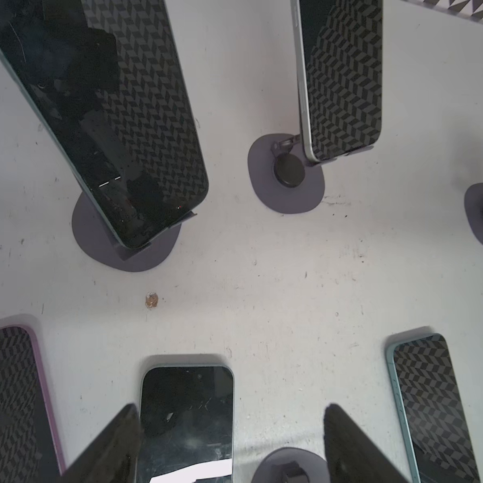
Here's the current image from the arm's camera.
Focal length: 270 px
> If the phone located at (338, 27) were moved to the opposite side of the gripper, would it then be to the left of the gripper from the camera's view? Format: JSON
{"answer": "yes"}
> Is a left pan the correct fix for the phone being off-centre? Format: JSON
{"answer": "no"}
